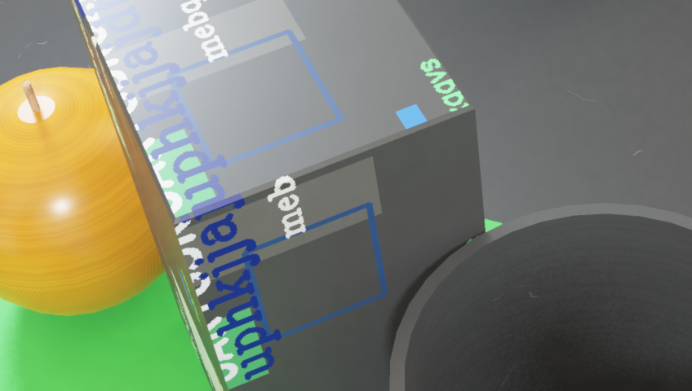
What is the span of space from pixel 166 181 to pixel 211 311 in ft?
0.101

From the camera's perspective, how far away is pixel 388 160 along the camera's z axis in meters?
0.284

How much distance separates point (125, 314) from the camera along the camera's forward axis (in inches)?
17.71

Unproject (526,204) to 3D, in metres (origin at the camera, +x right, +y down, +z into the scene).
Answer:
(0.178, 0.008, 1.431)

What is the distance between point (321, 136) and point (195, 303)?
5.3 centimetres

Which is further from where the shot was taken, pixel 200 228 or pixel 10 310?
pixel 10 310

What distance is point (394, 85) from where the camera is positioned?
0.289 meters

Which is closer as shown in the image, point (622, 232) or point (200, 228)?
point (200, 228)

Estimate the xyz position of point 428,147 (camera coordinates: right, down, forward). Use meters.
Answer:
(0.016, -0.009, 0.285)

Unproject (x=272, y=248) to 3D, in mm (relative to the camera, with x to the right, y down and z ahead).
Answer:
(-15, 10, 288)

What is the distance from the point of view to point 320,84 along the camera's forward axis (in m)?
0.292

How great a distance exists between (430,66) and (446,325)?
58mm

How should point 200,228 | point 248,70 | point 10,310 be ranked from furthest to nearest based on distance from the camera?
point 10,310
point 248,70
point 200,228

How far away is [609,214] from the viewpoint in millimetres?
308

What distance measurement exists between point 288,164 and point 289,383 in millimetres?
64

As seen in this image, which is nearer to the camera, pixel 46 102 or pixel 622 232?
pixel 622 232

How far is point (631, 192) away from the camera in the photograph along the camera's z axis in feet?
4.670

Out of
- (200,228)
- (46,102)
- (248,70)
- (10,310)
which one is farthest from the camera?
(10,310)

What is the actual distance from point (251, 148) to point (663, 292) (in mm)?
102

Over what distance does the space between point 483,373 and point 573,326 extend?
24 mm

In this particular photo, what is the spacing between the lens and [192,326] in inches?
14.85

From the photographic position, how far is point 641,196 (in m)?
1.418

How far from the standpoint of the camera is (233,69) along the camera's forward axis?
0.978 feet
